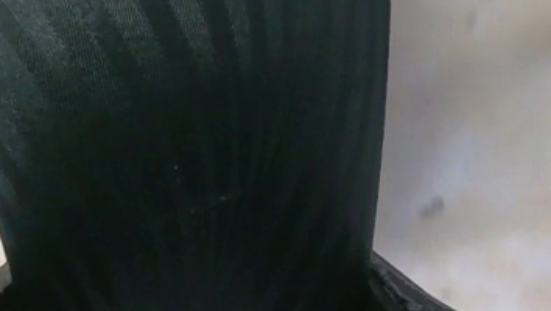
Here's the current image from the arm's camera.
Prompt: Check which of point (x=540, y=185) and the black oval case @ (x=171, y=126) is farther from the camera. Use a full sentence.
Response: Between point (x=540, y=185) and the black oval case @ (x=171, y=126), the more distant from the lens is point (x=540, y=185).

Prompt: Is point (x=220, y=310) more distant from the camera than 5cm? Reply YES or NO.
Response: YES.

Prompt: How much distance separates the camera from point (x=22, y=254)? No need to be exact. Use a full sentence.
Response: Point (x=22, y=254) lies at roughly 10cm from the camera.

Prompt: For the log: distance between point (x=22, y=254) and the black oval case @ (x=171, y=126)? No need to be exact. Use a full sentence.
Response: The segment joining point (x=22, y=254) and the black oval case @ (x=171, y=126) has a length of 3cm.

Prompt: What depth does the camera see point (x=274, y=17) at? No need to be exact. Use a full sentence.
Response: The range from the camera to point (x=274, y=17) is 9cm.

